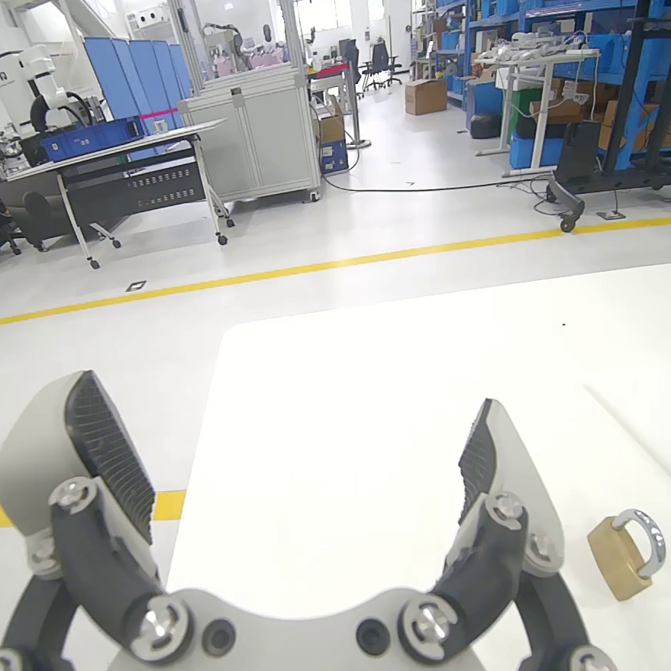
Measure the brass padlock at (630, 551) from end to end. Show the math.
Real span ~ 4.4 cm
Endpoints: (612, 517), (649, 585)
Span in pixels = sqrt((649 - 612)**2 + (585 - 517)**2) = 77 px
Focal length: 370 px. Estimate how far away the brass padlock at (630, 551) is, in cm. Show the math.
Distance = focal length * real span / span in pixels = 370 * 4.4 / 77 = 21.1 cm
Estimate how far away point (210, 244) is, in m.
2.722
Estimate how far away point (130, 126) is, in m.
2.384
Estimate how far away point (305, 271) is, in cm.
216.6
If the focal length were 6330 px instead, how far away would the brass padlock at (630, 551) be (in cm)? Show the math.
Distance = focal length * real span / span in pixels = 6330 * 4.4 / 77 = 361.7 cm
